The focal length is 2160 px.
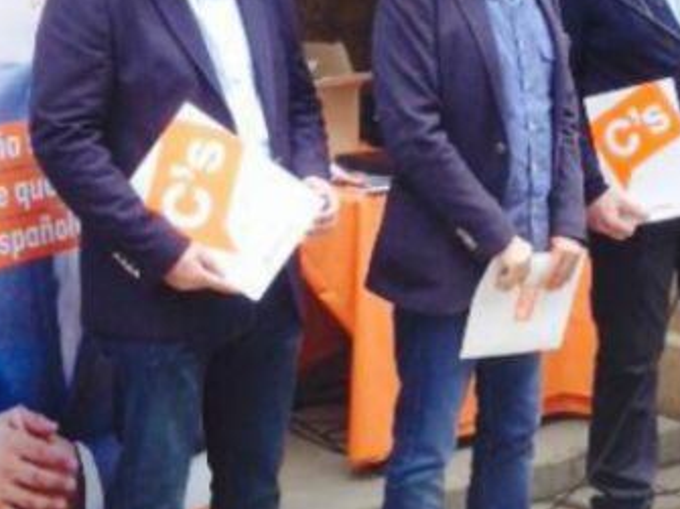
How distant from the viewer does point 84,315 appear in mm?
4172

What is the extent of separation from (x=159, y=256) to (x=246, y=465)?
606 mm

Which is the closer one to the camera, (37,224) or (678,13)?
(37,224)

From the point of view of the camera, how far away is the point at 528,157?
4.54 meters

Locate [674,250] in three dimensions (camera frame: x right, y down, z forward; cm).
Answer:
(82, -1, 524)

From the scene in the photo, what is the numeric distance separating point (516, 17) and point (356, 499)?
5.10 feet

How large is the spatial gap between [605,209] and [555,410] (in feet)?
4.39

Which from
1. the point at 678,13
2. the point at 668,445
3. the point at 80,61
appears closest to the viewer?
the point at 80,61

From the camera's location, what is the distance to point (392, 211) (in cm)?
452

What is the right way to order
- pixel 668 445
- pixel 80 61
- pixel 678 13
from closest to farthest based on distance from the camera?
pixel 80 61, pixel 678 13, pixel 668 445

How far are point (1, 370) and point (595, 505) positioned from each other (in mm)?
1747

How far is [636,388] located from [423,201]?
3.35 feet

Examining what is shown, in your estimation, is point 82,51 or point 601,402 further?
point 601,402

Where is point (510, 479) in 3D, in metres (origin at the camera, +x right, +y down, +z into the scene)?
(0.37, 0.50, 4.75)

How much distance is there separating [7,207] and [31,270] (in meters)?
0.14

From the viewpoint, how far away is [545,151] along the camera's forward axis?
15.0ft

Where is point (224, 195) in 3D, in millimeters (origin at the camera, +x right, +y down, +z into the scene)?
(-212, -108, 4007)

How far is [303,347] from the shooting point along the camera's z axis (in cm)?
612

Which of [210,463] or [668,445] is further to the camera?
[668,445]

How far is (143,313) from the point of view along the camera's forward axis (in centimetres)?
405

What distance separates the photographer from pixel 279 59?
169 inches

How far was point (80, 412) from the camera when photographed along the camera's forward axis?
4.36 meters

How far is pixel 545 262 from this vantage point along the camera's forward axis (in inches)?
179
